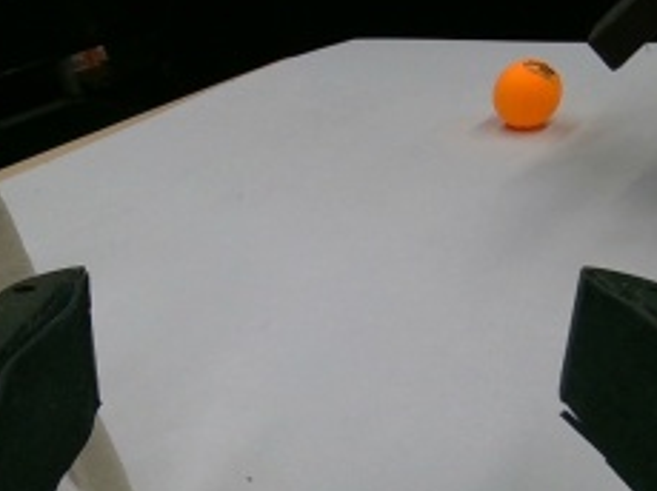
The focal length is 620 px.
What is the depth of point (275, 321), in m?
0.254
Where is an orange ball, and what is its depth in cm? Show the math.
Pixel: (529, 81)
Opposite edges: (528, 61), (528, 129)
Span in pixels = 129 - 61 = 68 px
Real span ≈ 4.0 cm
Depth = focal length × real span / span in pixels = 620 × 4.0 / 68 = 36.5 cm
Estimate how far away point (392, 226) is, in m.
0.308
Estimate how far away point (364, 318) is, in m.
0.247
